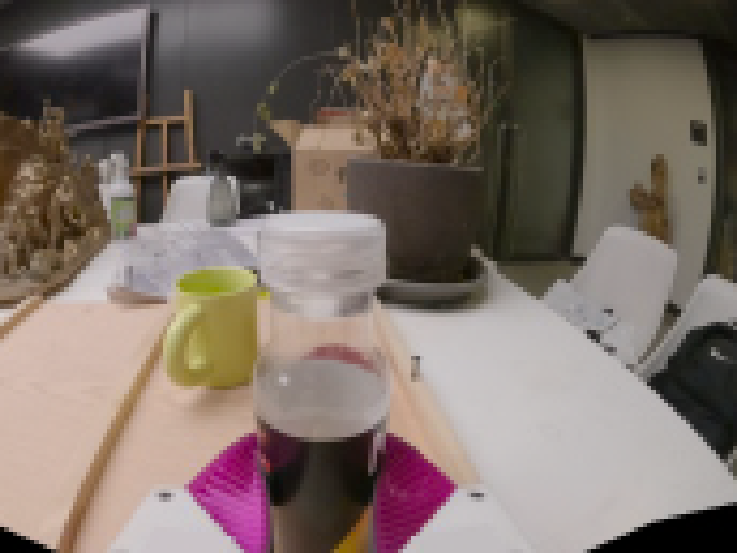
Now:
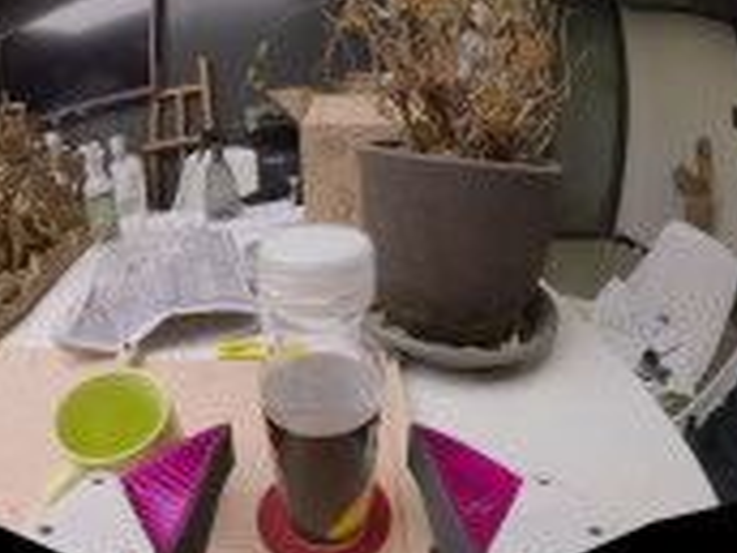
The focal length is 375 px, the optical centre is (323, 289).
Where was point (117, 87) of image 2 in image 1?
[107, 113]
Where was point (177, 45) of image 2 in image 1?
[165, 75]
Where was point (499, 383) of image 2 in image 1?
[445, 311]
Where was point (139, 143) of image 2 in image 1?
hidden
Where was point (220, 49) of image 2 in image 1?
[206, 82]
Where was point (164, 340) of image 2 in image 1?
hidden
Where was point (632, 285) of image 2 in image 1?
[576, 284]
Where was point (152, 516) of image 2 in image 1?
on the gripper
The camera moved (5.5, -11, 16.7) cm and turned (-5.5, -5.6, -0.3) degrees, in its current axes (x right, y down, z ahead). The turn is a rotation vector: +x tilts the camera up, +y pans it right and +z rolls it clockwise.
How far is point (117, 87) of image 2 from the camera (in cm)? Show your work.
Same point in image 1: (107, 113)
Lens distortion: too large to triangulate
Depth by eye: about 187.0 cm
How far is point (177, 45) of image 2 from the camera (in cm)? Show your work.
Same point in image 1: (165, 75)
Lens distortion: too large to triangulate
Depth by eye: about 187.4 cm
